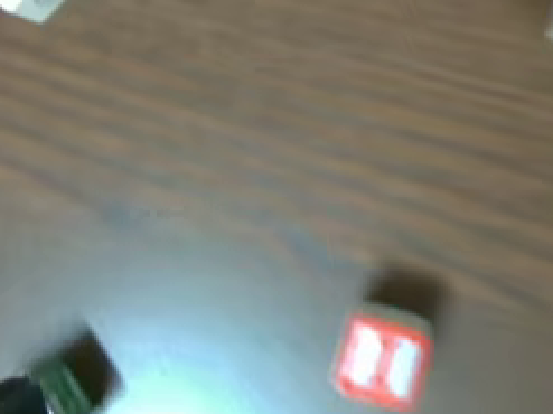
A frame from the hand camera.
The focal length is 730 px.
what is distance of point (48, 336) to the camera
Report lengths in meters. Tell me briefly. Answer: The distance from the camera to point (48, 336) is 0.335 m.
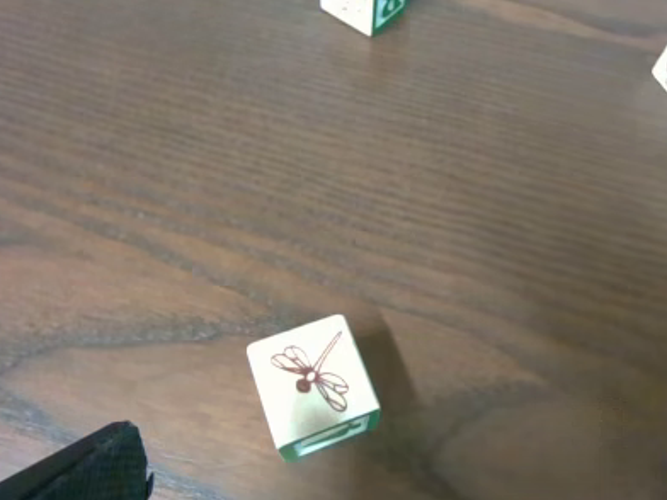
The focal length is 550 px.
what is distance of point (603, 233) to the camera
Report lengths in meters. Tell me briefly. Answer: The distance from the camera to point (603, 233) is 0.210 m.
